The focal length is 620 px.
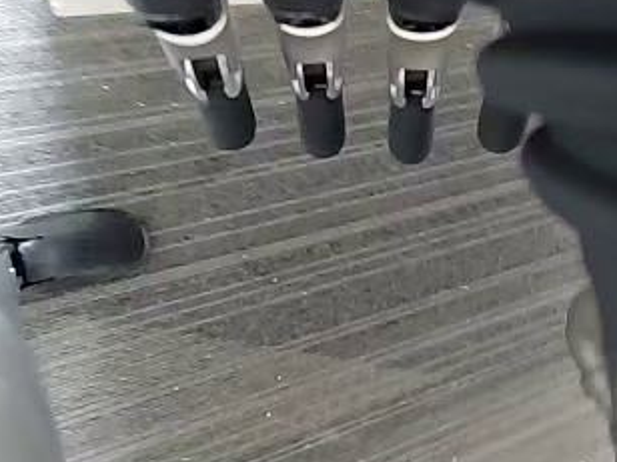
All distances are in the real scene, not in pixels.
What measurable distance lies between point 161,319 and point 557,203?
599 mm

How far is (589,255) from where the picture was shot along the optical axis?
2.54 inches

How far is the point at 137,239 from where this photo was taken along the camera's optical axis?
0.61 meters

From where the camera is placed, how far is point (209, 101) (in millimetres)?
174

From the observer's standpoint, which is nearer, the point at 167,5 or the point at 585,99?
the point at 585,99

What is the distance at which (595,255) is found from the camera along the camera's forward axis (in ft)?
0.21

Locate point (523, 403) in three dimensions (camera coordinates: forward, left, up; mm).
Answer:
(754, -272, -220)

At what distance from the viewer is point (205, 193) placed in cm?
63.2

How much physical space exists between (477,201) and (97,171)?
1.296 ft

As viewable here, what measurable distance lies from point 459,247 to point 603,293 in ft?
2.16

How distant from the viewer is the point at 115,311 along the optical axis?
0.62m

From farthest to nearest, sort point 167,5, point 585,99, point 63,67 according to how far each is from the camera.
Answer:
point 63,67, point 167,5, point 585,99

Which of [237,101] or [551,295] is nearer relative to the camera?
[237,101]

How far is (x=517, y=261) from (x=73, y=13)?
20.52 inches

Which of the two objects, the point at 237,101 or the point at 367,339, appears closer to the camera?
the point at 237,101

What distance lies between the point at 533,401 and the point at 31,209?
1.956 feet

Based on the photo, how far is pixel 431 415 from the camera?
0.72 meters

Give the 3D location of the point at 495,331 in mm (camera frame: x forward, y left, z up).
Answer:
(732, -227, -123)

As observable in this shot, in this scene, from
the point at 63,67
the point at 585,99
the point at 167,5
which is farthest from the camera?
the point at 63,67

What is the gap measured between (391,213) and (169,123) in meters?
0.24

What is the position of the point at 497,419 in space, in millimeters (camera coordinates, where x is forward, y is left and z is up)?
(745, -235, -237)

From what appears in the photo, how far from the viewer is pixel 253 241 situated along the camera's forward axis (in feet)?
2.13

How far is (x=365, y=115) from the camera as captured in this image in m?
0.67
